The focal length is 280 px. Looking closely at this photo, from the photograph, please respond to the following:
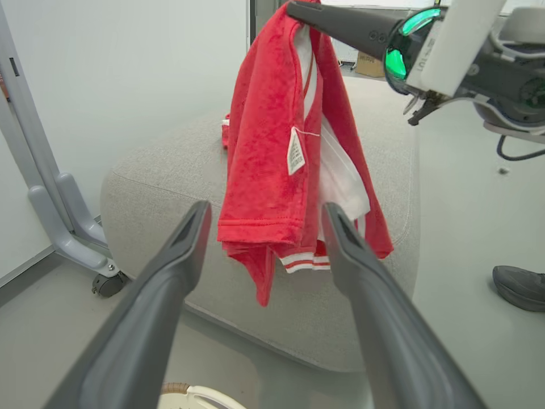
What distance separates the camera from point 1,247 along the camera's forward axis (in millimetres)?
552

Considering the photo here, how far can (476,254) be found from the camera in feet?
2.766

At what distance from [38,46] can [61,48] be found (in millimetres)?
49

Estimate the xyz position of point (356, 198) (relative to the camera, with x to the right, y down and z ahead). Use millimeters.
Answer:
(67, -5, 227)

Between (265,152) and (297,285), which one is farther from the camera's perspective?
(297,285)

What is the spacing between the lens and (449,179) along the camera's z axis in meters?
1.208

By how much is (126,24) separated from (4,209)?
54.4 centimetres

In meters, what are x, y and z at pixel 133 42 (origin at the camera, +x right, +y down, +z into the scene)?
(-0.385, -0.450, 0.725)

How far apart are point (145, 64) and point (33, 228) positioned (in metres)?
0.536

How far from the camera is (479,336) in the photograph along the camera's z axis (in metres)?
0.629

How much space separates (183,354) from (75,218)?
0.445 meters

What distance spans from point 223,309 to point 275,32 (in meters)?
0.410

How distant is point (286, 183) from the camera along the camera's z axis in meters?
0.183

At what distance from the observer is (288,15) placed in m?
0.201

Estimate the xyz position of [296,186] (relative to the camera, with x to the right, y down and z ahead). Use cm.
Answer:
(1.5, -1.2, 18.2)

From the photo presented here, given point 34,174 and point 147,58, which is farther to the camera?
point 147,58

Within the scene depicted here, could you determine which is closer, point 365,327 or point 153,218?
point 365,327

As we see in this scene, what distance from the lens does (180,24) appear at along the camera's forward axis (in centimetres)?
87.1

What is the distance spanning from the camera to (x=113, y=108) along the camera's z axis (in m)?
0.725

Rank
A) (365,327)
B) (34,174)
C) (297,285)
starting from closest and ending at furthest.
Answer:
(365,327) → (297,285) → (34,174)

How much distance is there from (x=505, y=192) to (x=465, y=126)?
80.7 cm

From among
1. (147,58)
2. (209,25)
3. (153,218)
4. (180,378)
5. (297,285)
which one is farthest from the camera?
(209,25)

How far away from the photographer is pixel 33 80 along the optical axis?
531 millimetres
